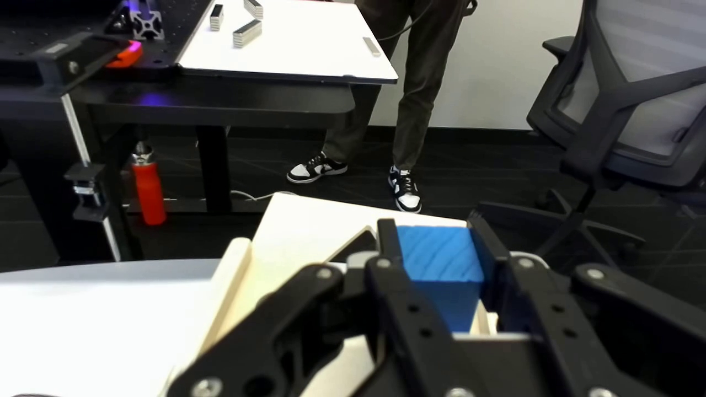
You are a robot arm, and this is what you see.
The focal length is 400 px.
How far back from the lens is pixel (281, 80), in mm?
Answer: 365 millimetres
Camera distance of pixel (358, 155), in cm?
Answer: 200.9 centimetres
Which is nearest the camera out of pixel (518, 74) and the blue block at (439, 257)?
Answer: the blue block at (439, 257)
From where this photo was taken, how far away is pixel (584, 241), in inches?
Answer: 59.7 inches
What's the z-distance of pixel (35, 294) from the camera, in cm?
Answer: 32.5 centimetres
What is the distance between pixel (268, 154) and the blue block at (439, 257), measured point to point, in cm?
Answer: 181.1 centimetres
